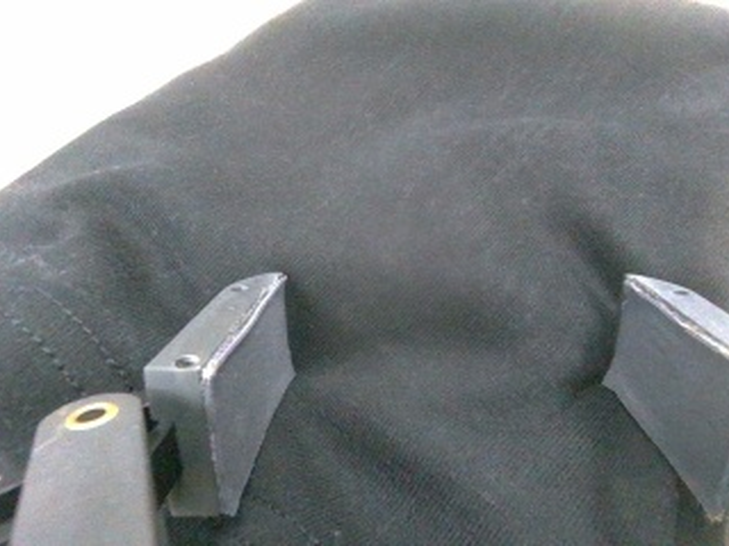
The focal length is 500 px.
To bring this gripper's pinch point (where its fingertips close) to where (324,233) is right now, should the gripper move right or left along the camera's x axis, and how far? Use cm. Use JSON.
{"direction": "left", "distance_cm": 2.8}

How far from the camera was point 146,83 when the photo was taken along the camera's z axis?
0.175 metres

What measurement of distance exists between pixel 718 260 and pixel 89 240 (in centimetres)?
14.3

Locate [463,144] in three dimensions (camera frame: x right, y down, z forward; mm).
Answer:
(29, -37, 142)

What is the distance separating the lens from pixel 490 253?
12.0 cm

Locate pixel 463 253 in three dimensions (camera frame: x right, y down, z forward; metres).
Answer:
(0.025, -0.005, 0.120)

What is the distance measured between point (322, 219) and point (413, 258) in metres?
0.028

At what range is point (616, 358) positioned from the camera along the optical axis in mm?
95

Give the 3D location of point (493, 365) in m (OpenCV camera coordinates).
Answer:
(0.029, 0.021, 0.109)

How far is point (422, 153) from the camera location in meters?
0.142

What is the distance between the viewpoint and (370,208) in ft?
0.435

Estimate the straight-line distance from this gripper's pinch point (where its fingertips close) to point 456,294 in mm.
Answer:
6

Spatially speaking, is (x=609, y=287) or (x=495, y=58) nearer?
(x=609, y=287)

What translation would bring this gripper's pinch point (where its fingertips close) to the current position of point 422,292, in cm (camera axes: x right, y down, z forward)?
(-0.4, -0.2, 0.6)

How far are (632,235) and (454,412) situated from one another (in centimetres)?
6.0

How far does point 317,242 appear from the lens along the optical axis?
12.7 centimetres

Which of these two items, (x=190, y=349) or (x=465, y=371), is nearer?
(x=190, y=349)

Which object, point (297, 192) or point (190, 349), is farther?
point (297, 192)

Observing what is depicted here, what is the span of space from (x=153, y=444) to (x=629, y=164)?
124 mm

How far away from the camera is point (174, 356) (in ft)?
0.239

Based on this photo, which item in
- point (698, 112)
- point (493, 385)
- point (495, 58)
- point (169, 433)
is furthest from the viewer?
point (495, 58)

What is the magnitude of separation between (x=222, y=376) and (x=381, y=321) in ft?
0.170

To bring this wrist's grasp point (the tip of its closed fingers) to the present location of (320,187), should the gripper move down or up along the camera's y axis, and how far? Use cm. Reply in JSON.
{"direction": "up", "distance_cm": 3.0}

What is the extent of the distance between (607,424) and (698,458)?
0.026 m

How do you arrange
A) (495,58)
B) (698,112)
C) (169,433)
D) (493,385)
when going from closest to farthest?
1. (169,433)
2. (493,385)
3. (698,112)
4. (495,58)

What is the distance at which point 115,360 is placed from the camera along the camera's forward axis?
10.4 cm

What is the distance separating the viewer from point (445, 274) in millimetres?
117
